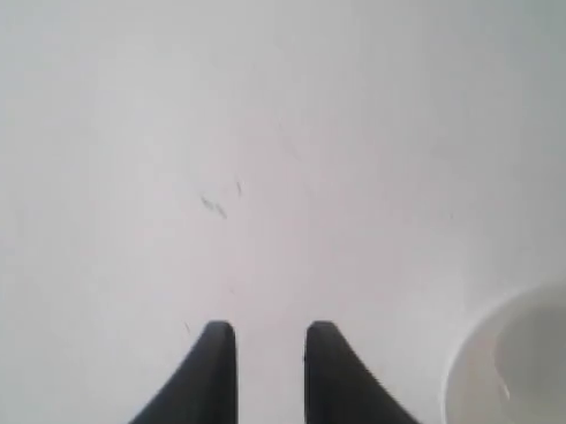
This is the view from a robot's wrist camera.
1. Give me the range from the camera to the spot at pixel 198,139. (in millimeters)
The depth is 286 mm.
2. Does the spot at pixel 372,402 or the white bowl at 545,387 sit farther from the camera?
My answer is the white bowl at 545,387.
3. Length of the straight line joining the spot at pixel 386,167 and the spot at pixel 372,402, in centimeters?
I get 20.5 cm.
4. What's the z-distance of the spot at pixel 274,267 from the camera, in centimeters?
I'd say 29.2 cm.
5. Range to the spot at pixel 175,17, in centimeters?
About 28.0 cm.
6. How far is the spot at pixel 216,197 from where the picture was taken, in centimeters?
29.0 cm.
